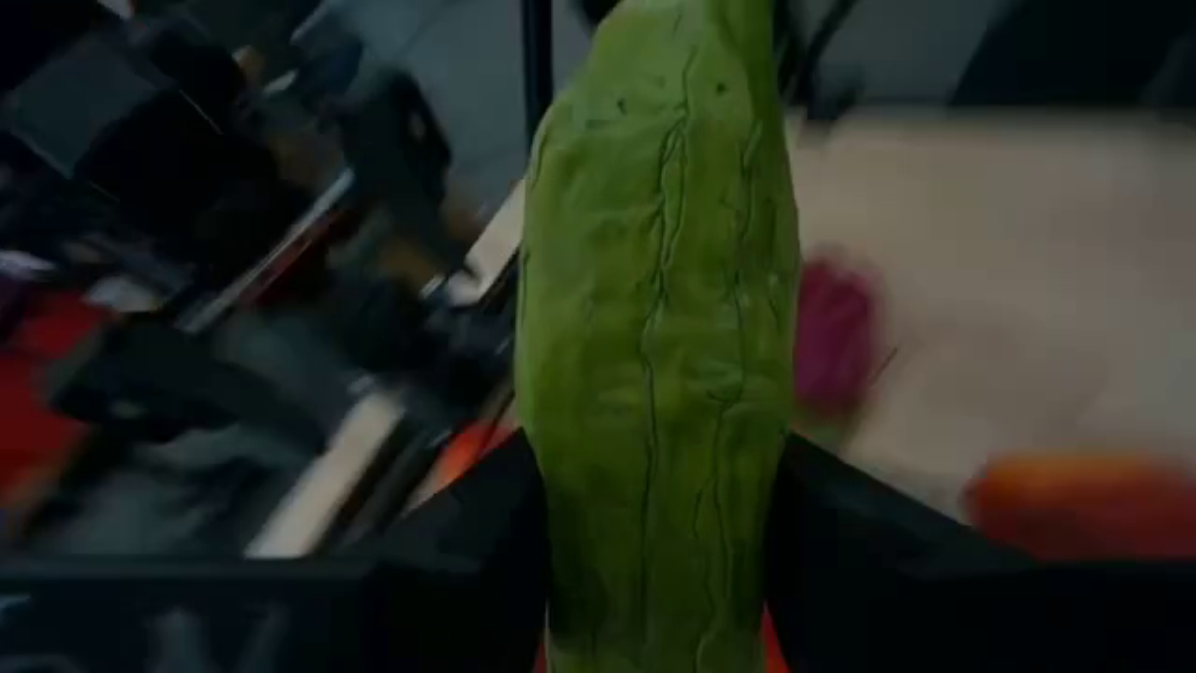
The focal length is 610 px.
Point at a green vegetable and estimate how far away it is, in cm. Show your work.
Position in the image: (654, 357)
Edges: (517, 330), (792, 341)
Span in the image = √((792 - 517)² + (341 - 330)²) = 275 px
Actual span ≈ 3.5 cm
Depth = focal length · actual span / span in the image = 610 · 3.5 / 275 = 7.8 cm
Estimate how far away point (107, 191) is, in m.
0.215
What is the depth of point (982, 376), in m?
0.355
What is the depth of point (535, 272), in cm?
7.7
